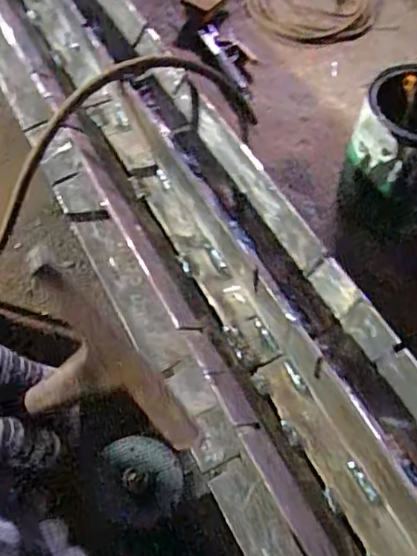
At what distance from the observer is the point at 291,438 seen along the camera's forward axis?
0.485 metres

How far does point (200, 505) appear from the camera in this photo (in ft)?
2.088

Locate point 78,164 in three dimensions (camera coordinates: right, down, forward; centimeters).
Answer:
(-16.0, -13.9, 70.7)

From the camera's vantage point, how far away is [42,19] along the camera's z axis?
2.653ft

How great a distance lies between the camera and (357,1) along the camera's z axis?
1.296 metres

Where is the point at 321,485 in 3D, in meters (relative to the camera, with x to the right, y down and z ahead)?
(0.092, 0.170, 0.465)

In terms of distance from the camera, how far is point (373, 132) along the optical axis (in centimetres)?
84.5

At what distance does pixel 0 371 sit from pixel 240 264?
0.300m

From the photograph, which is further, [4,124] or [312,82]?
[312,82]

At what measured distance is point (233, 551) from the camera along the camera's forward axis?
613 mm

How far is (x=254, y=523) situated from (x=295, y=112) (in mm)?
827

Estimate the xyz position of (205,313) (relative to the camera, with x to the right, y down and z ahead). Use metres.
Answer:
(-0.003, 0.034, 0.547)

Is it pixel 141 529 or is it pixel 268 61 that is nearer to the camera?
pixel 141 529

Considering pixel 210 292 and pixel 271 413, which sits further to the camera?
pixel 210 292

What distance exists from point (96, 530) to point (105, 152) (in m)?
0.428

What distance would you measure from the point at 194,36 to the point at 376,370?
943 mm

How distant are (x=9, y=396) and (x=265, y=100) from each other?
0.919 meters

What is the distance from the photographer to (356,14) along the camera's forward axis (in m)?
1.269

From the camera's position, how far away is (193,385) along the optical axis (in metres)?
0.545

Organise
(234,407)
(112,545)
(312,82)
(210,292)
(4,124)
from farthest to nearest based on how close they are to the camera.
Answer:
(312,82), (4,124), (112,545), (210,292), (234,407)

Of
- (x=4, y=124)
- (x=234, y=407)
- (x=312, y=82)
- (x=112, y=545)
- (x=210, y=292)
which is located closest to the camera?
(x=234, y=407)

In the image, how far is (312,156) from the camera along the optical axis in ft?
3.528

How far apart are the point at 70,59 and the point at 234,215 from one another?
0.329 m
